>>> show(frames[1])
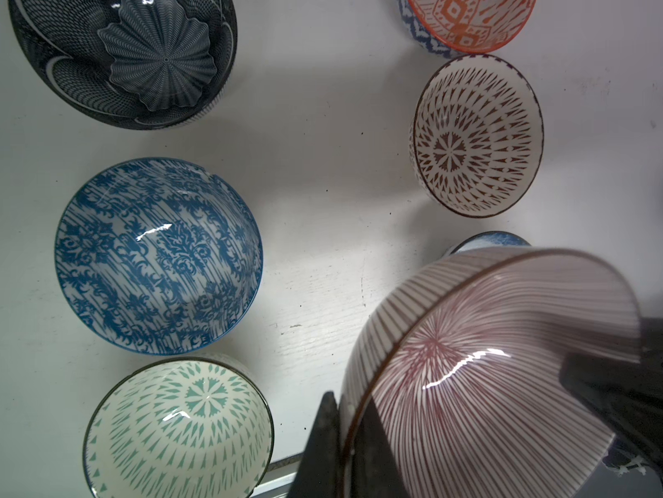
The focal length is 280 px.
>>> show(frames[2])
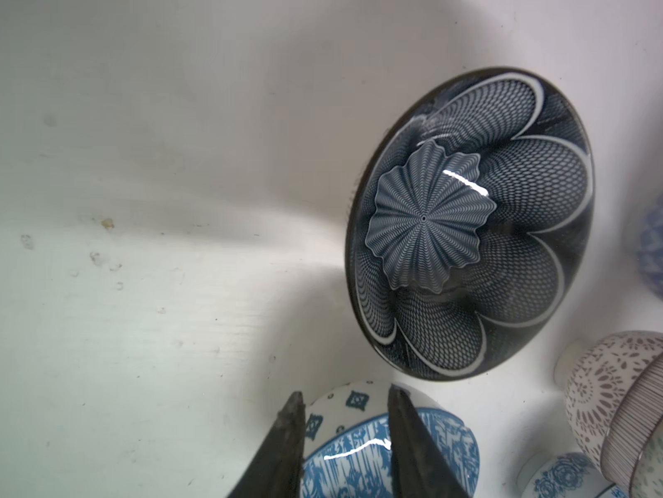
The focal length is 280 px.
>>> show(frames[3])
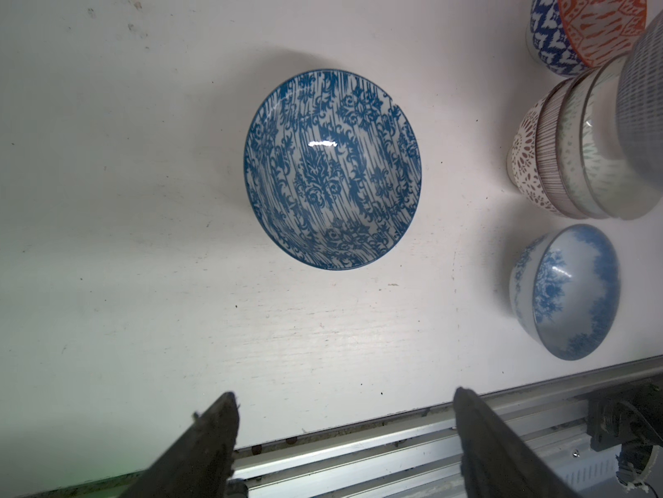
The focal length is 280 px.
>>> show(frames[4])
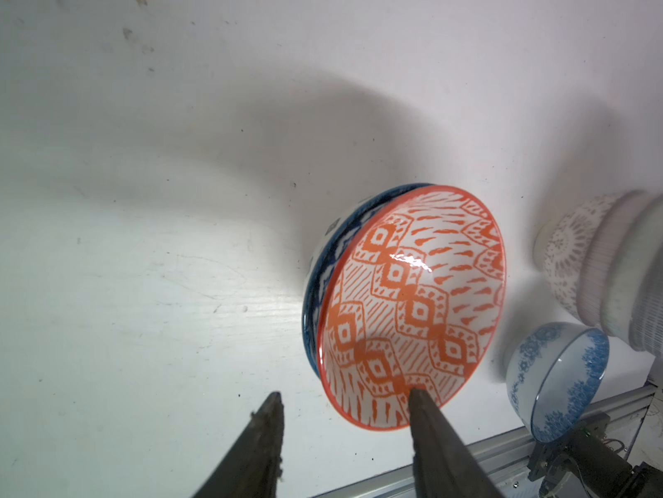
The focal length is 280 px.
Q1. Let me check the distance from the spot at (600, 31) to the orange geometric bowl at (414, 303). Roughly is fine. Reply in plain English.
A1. The vector from the spot at (600, 31) to the orange geometric bowl at (414, 303) has a length of 272 mm.

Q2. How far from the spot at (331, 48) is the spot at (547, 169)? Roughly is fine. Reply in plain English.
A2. As the crow flies, the spot at (547, 169) to the spot at (331, 48) is 217 mm.

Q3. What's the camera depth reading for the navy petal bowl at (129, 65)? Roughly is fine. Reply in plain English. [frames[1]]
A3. The navy petal bowl at (129, 65) lies at roughly 205 mm from the camera.

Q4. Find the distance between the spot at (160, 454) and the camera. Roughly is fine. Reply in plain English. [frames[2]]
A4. From where the picture was taken, the spot at (160, 454) is about 156 mm away.

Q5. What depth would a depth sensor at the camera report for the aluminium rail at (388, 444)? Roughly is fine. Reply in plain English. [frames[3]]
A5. The distance from the camera to the aluminium rail at (388, 444) is 266 mm.

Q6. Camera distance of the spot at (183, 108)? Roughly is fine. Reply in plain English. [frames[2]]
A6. The distance between the camera and the spot at (183, 108) comes out to 115 mm.

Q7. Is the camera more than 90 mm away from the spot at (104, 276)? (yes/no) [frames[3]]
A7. yes

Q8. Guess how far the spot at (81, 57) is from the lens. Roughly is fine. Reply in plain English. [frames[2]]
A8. From where the picture was taken, the spot at (81, 57) is about 104 mm away.

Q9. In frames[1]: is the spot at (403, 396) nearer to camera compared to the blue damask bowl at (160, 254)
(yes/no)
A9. yes

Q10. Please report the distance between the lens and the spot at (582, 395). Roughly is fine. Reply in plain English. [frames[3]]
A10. Relative to the camera, the spot at (582, 395) sits at a depth of 330 mm.

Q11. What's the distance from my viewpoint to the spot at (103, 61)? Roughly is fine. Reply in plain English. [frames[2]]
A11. The camera is separated from the spot at (103, 61) by 106 mm.

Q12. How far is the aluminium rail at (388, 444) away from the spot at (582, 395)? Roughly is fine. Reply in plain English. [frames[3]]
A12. The aluminium rail at (388, 444) and the spot at (582, 395) sit about 270 mm from each other.

